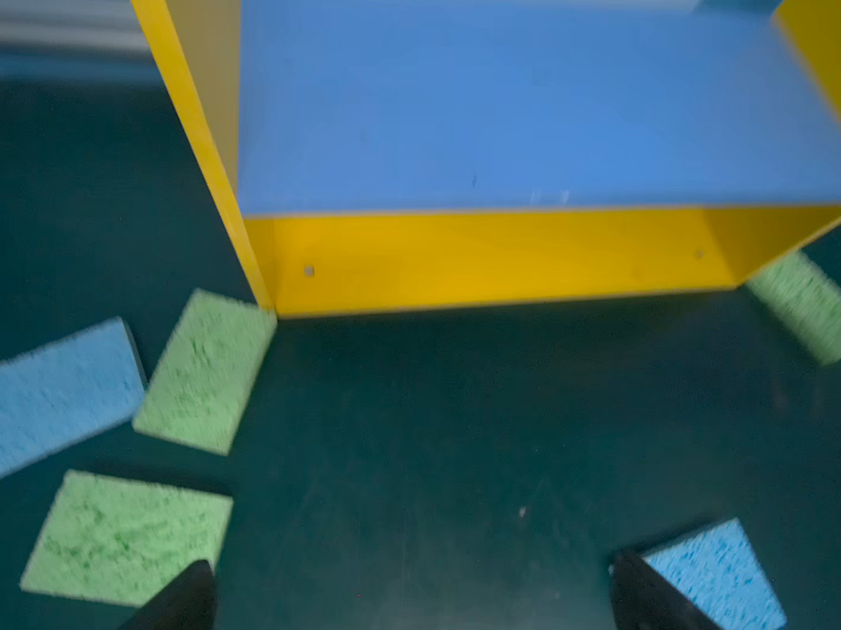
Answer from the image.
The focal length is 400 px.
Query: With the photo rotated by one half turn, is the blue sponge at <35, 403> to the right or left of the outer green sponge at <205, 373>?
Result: right
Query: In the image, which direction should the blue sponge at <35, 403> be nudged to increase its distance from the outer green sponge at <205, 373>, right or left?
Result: left
